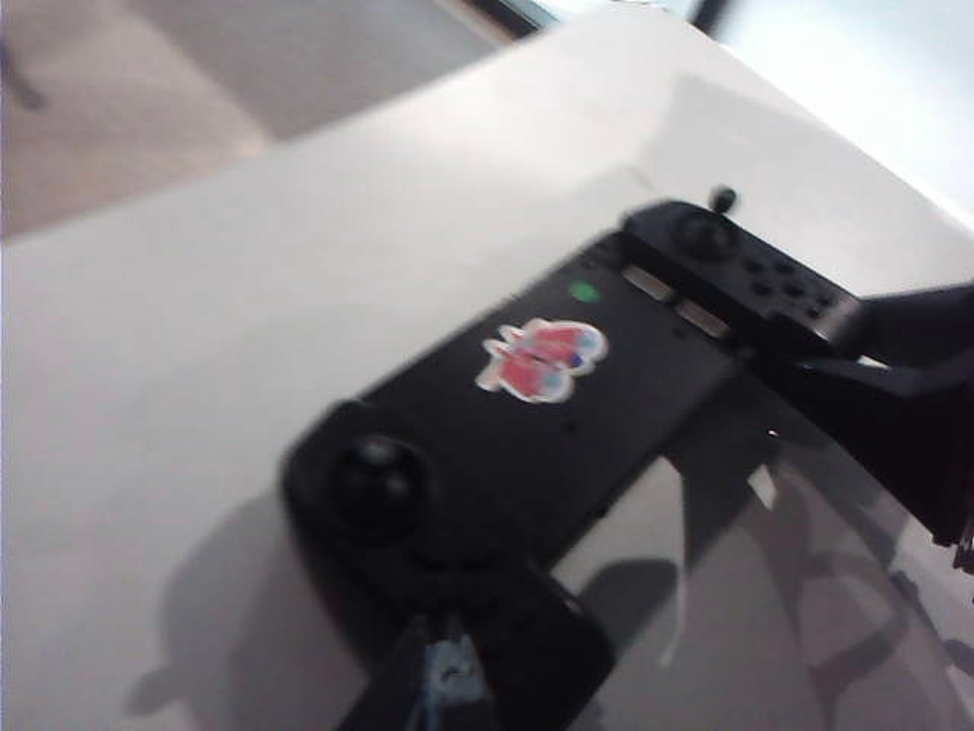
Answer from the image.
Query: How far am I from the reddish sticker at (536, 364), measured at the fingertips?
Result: 148mm
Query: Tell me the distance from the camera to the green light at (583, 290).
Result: 263mm
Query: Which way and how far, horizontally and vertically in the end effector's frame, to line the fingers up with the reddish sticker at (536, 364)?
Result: 20mm to the right, 34mm down
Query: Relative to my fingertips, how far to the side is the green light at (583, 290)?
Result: 39mm to the right
